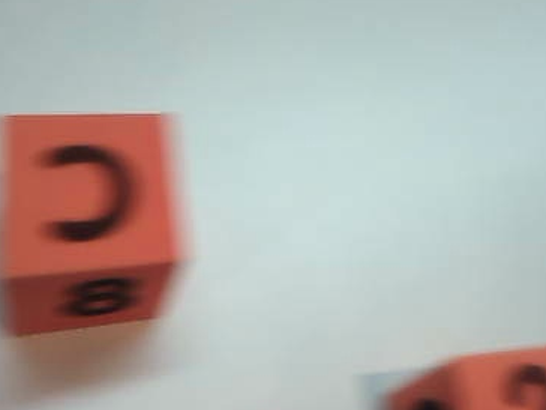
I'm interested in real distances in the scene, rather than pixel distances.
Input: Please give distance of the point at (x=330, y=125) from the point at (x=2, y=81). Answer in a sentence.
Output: As the crow flies, the point at (x=330, y=125) to the point at (x=2, y=81) is 129mm.
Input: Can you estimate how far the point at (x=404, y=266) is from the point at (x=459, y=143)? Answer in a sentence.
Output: In the real scene, the point at (x=459, y=143) and the point at (x=404, y=266) are separated by 69mm, point to point.
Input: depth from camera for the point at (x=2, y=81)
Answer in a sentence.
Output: The camera depth at the point at (x=2, y=81) is 262mm.
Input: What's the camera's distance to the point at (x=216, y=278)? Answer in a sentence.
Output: The camera is separated from the point at (x=216, y=278) by 247mm.
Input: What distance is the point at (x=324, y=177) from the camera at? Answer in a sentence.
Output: The point at (x=324, y=177) appears at a camera distance of 278mm.
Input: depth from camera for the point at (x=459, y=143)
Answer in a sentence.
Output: From the look of it, the point at (x=459, y=143) is 302mm from the camera.
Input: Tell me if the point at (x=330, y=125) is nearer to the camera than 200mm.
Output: no
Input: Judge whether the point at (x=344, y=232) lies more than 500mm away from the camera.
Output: no
